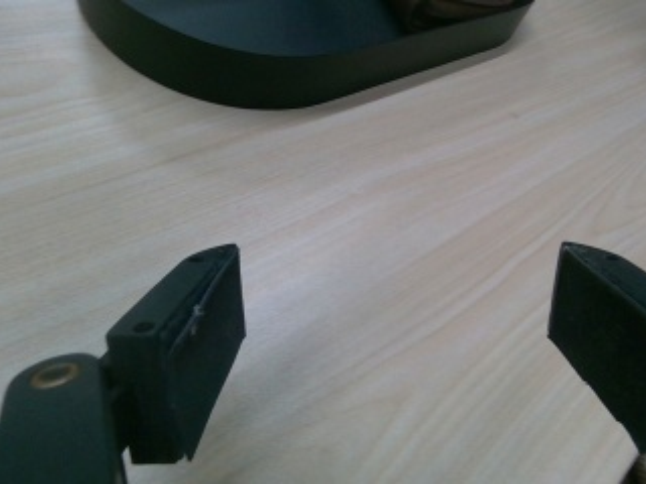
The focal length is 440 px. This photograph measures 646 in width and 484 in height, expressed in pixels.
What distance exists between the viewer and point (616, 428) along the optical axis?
0.525 ft

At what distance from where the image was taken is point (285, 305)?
0.509 feet

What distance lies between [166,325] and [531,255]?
0.176 meters

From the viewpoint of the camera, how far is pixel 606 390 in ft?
0.255

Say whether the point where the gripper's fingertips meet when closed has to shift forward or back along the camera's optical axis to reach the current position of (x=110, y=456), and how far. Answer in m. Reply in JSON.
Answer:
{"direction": "back", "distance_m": 0.063}

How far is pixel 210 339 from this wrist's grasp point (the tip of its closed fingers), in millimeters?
51

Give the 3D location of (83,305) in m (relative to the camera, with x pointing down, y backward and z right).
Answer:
(0.020, -0.140, -0.073)

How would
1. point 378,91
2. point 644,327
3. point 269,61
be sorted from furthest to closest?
1. point 378,91
2. point 269,61
3. point 644,327

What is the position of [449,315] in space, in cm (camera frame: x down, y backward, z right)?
(2.9, -16.9, 5.0)

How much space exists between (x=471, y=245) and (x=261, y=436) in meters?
0.117

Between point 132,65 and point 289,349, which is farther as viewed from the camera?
point 132,65

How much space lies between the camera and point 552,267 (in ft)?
0.639

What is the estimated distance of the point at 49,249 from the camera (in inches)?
5.75

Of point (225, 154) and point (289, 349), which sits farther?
point (225, 154)

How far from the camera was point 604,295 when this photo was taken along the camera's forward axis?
0.254ft

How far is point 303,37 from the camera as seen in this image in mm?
235

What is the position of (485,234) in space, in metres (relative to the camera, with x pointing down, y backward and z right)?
(-0.003, -0.195, 0.074)

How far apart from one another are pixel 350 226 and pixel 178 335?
0.385ft

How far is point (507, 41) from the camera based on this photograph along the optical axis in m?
0.291

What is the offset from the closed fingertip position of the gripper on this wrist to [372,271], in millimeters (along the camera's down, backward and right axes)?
(4, -58, 1)

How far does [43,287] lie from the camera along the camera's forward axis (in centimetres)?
14.0

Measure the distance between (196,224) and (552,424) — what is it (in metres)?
0.150

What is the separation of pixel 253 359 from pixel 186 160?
8.3 cm

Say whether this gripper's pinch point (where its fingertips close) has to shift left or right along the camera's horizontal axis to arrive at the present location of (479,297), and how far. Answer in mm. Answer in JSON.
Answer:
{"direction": "right", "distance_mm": 47}

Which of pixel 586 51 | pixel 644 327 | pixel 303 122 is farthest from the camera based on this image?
pixel 586 51

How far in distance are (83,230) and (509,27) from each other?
0.267m

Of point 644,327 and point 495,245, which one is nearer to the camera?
point 644,327
